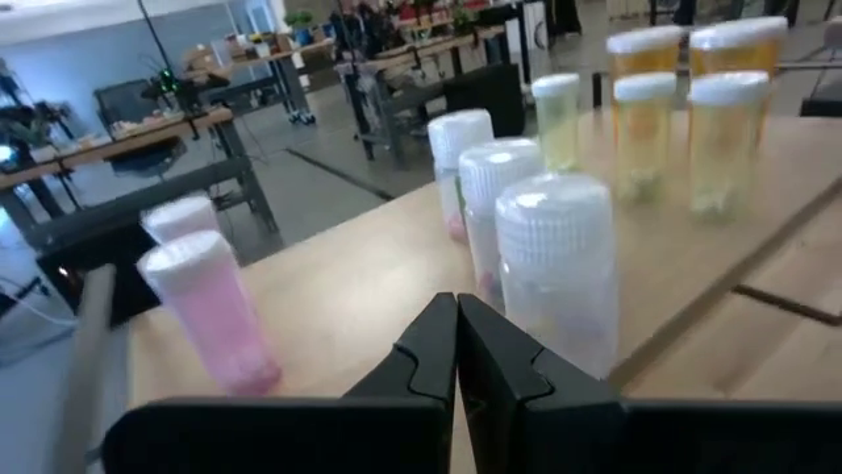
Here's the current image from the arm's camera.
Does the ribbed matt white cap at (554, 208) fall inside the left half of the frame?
no

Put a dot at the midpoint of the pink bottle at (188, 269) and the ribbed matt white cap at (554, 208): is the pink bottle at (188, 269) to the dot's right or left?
left

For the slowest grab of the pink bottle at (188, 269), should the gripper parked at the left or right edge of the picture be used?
right

